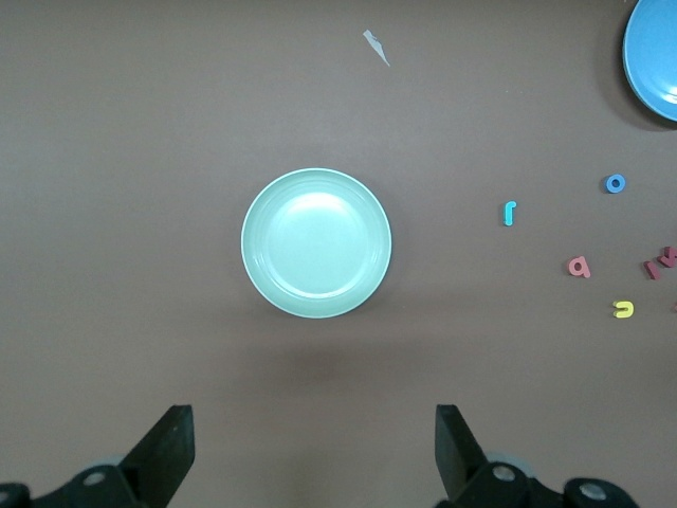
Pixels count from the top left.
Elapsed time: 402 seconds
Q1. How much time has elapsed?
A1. 402 seconds have elapsed.

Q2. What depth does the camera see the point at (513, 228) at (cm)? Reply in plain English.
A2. Estimated at 56.1 centimeters.

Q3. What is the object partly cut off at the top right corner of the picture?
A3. It is a blue plate.

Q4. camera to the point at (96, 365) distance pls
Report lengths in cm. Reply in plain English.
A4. Somewhere near 58.1 centimeters.

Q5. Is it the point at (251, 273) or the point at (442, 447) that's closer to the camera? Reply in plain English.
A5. The point at (442, 447) is nearer.

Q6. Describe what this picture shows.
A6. Two black gripper fingers reach in from the bottom over a grey-brown surface holding a mint-green plate, part of a blue plate, a small pale scrap and several small colourful letter-shaped pieces.

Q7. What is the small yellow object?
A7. a curved, letter-shaped piece

